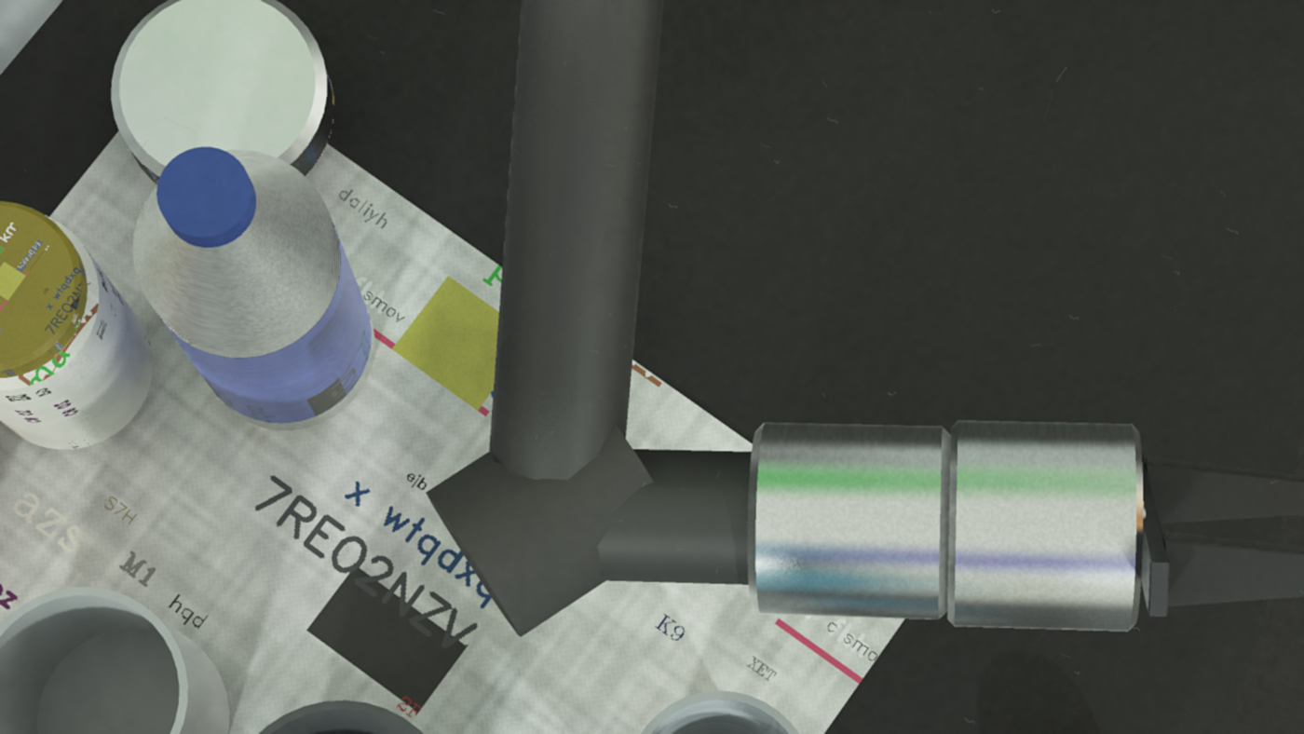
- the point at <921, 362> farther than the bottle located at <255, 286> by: 176 millimetres
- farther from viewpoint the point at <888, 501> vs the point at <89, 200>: the point at <89, 200>
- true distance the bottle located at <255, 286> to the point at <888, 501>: 221 millimetres
